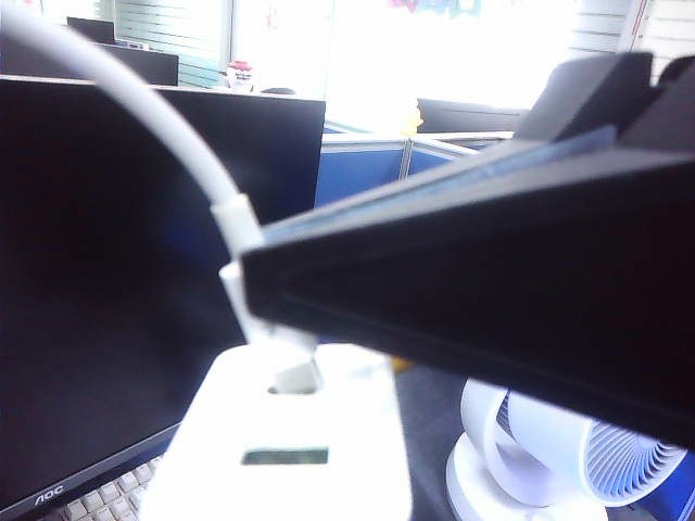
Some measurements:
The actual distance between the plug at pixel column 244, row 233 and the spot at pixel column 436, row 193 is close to 2.8cm.
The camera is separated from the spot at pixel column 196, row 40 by 349.8cm.
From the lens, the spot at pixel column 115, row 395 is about 46.5cm away.
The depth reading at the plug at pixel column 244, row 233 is 7.1cm.
